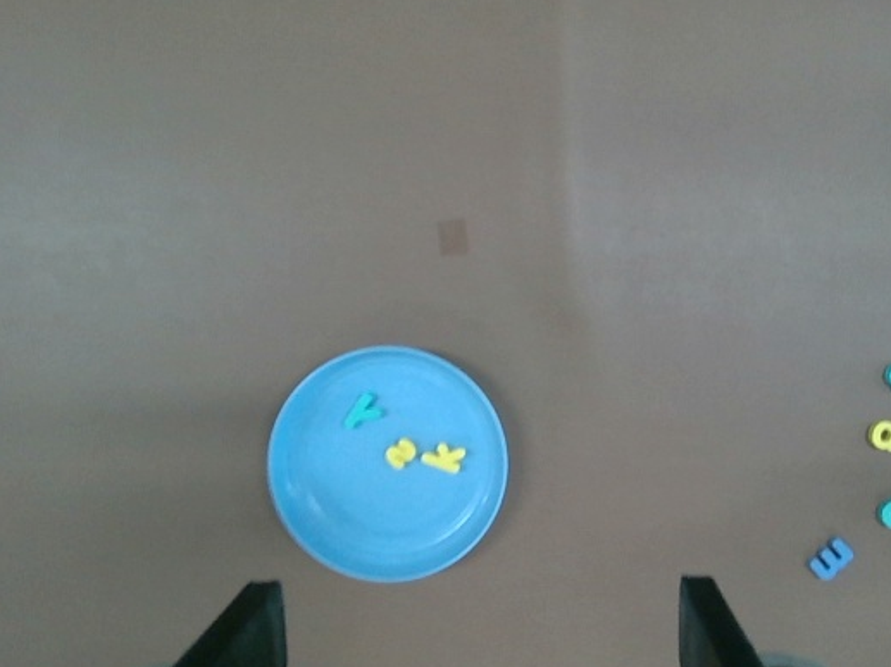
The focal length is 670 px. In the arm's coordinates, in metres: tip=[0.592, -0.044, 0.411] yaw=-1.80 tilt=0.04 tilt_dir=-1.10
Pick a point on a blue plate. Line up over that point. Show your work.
Blue plate: pixel (371, 519)
Spot straight below the gripper: (502, 380)
Offset right in the picture ≈ -0.116 m
Offset up in the picture ≈ -0.118 m
Picture right, in the arm's axes = (cos(yaw), sin(yaw)) = (cos(-1.80), sin(-1.80)) = (-0.227, -0.974)
Picture up, in the arm's axes = (-sin(yaw), cos(yaw)) = (0.974, -0.227)
Move = offset right × picture right + offset up × picture up = -0.116 × (-0.227, -0.974) + (-0.118) × (0.974, -0.227) = (-0.089, 0.140) m
New position = tip + move = (0.592, -0.044) + (-0.089, 0.140) = (0.503, 0.096) m
Distance to move = √((-0.089)² + 0.140²) = 0.166 m
Lined up to begin with (within 0.02 m)? 0.166 ≥ 0.02, so no
